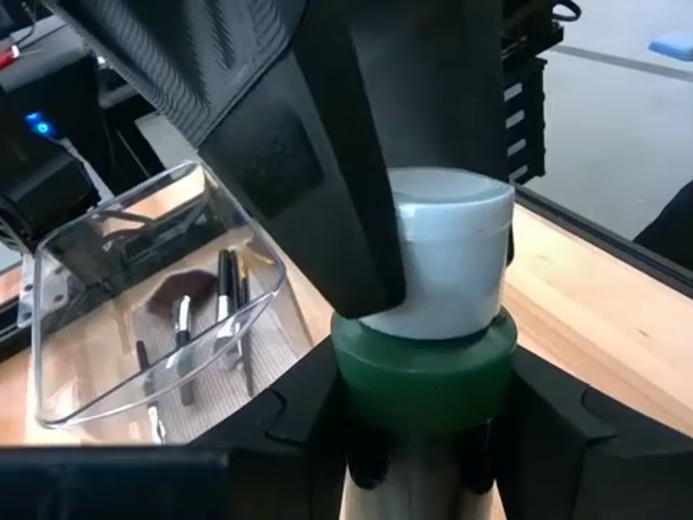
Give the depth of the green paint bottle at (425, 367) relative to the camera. 3 in.
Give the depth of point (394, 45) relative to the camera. 4 in.
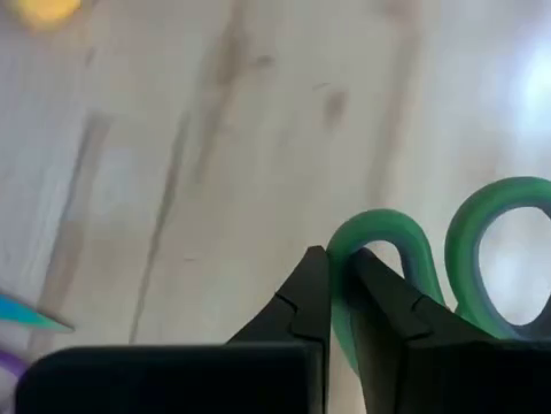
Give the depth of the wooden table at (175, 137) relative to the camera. 8 in.
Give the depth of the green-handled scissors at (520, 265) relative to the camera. 11 in.
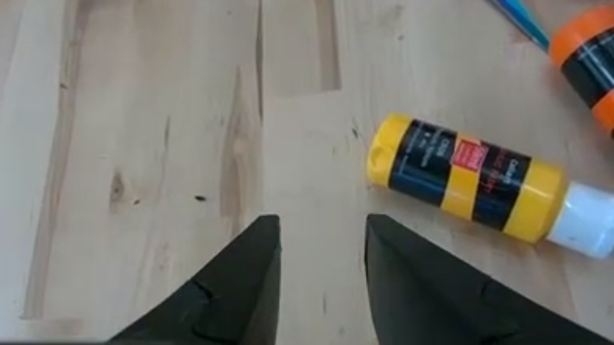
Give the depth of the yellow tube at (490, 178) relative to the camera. 8 in.
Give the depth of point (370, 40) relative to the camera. 11 in.
